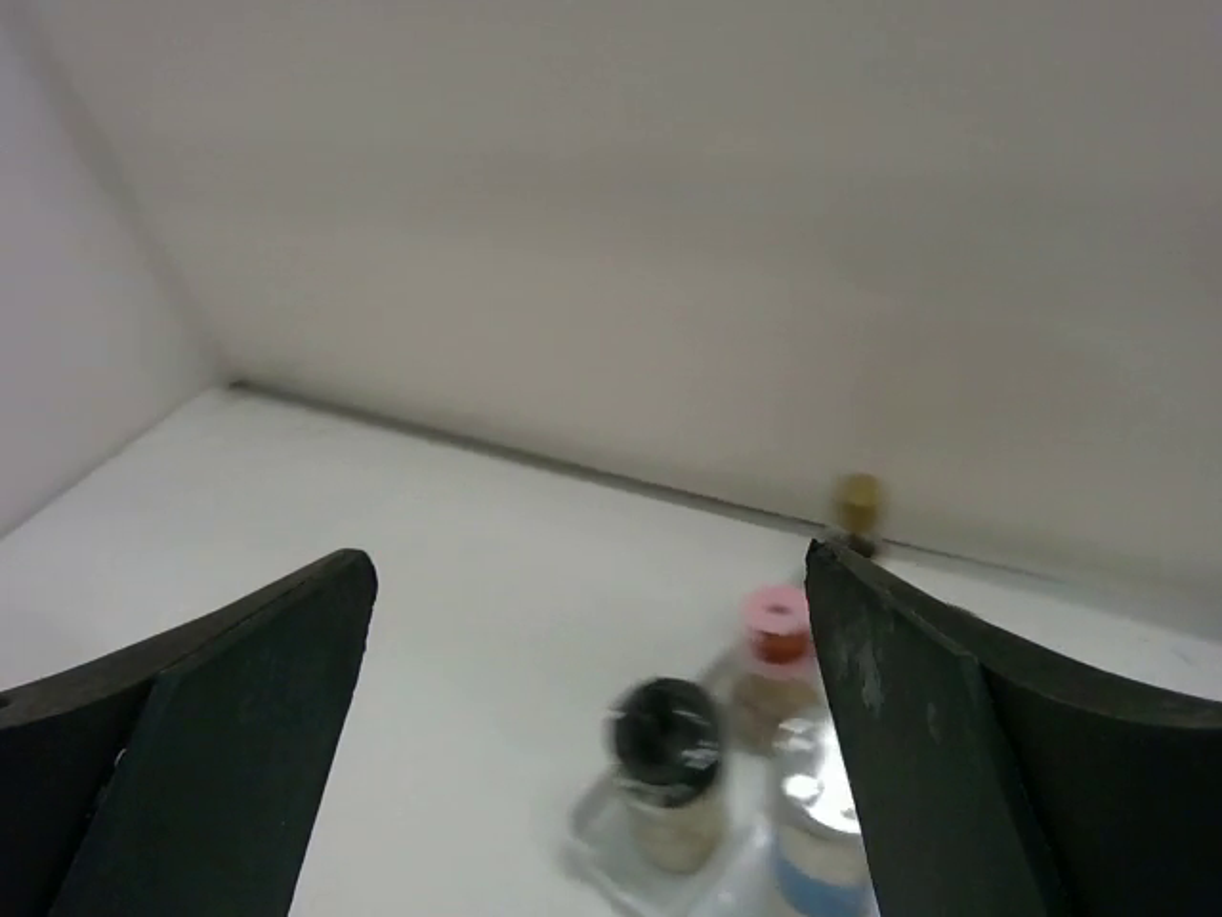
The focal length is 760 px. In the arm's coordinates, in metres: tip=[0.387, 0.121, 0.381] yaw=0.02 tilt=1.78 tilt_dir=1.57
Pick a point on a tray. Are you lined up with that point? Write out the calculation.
Tray: pixel (732, 887)
Where the gripper would land if lowered straight down: below the image
Error right in the image ≈ 0.036 m
Error up in the image ≈ 0.078 m
Image right, in the arm's axes = (cos(yaw), sin(yaw)) = (cos(0.02), sin(0.02)) = (1.000, 0.020)
Image up, in the arm's axes = (-sin(yaw), cos(yaw)) = (-0.020, 1.000)
Move = error right × image right + error up × image up = 0.036 × (1.000, 0.020) + 0.078 × (-0.020, 1.000) = (0.034, 0.079) m
New position = tip + move = (0.387, 0.121) + (0.034, 0.079) = (0.421, 0.200) m
Distance to move = √(0.034² + 0.079²) = 0.086 m
Lined up (within 0.02 m)? 0.086 ≥ 0.02, so no
